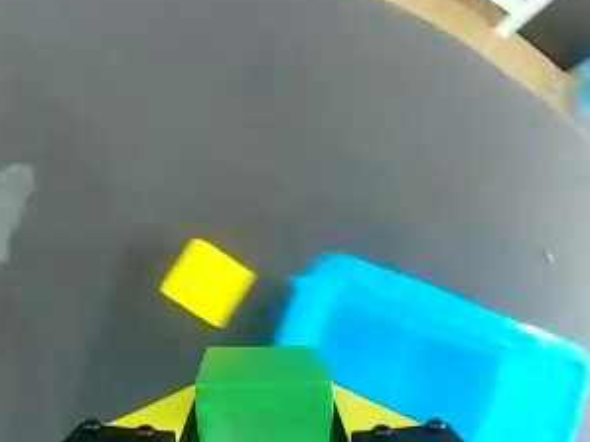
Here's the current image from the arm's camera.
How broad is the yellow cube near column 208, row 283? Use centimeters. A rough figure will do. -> 3 centimeters.
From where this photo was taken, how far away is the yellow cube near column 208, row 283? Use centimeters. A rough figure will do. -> 18 centimeters.
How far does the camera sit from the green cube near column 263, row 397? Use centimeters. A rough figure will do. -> 9 centimeters.
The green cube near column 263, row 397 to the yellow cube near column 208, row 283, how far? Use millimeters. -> 95 millimeters.
